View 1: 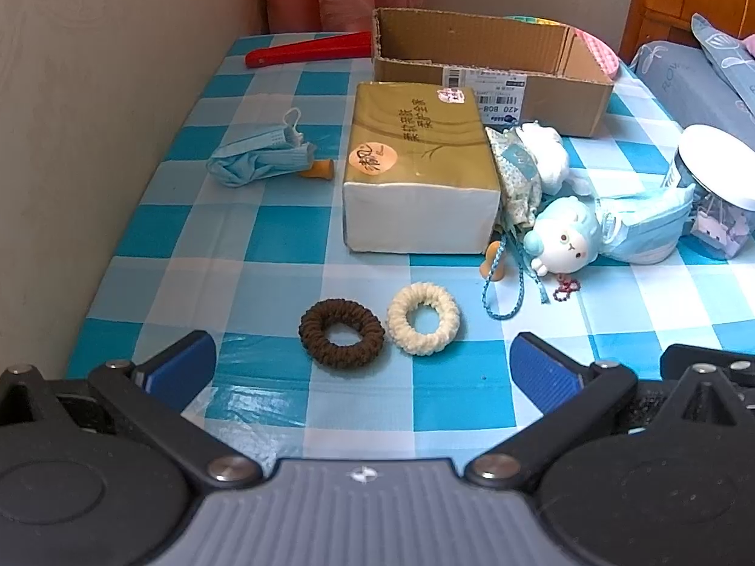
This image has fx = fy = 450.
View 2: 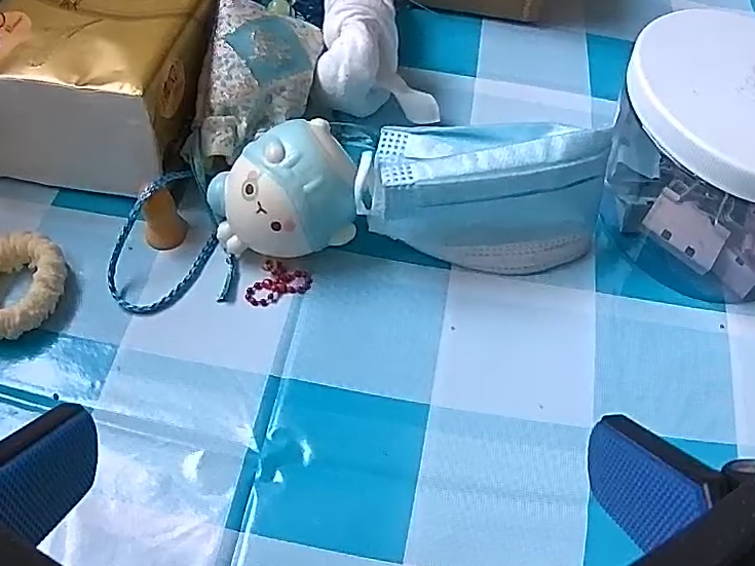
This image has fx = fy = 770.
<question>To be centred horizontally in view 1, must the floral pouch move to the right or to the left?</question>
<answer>left</answer>
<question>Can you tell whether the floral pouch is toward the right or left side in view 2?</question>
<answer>left</answer>
